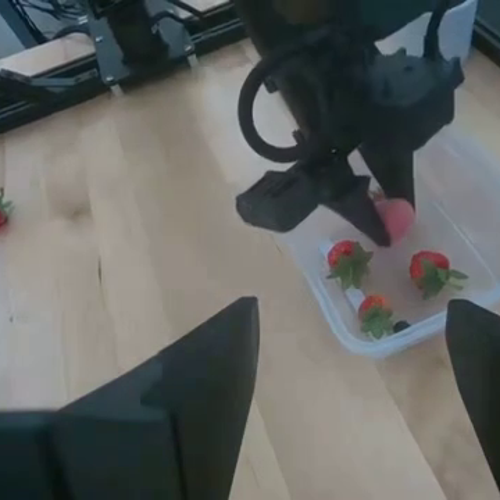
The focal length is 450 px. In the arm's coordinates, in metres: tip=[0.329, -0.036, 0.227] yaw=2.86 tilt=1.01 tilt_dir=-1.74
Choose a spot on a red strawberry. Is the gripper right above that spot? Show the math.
Red strawberry: pixel (434, 275)
Where the gripper would land: (395, 488)
Gap right in the picture ≈ 0.044 m
Gap up in the picture ≈ 0.138 m
Picture right, in the arm's axes = (cos(yaw), sin(yaw)) = (cos(2.86), sin(2.86)) = (-0.961, 0.278)
Picture up, in the arm's axes = (-sin(yaw), cos(yaw)) = (-0.278, -0.961)
Move = gap right · picture right + gap up · picture up = 0.044 · (-0.961, 0.278) + 0.138 · (-0.278, -0.961) = (-0.081, -0.120) m
Goal = tip + move = (0.329, -0.036) + (-0.081, -0.120) = (0.248, -0.156) m
Length of the move = √((-0.081)² + (-0.120)²) = 0.145 m
Lined up (within 0.02 m)? 0.145 ≥ 0.02, so no
